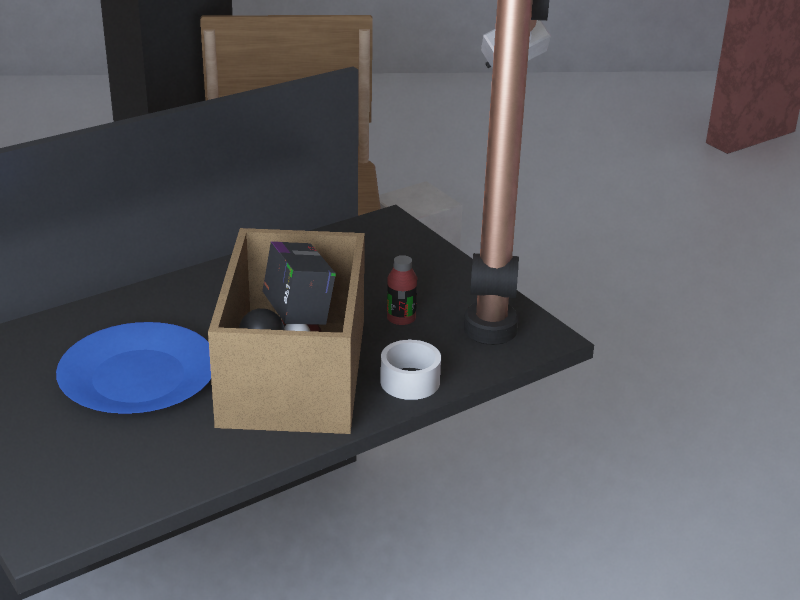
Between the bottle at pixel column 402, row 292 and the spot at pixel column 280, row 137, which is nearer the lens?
the bottle at pixel column 402, row 292
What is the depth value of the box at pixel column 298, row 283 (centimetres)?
approx. 184 centimetres
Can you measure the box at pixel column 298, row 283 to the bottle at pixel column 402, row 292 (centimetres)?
approx. 27 centimetres
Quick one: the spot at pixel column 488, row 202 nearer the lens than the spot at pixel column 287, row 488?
yes
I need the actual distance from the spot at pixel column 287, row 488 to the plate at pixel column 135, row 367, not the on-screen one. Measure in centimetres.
approx. 98 centimetres
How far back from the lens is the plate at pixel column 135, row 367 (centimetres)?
approx. 197 centimetres
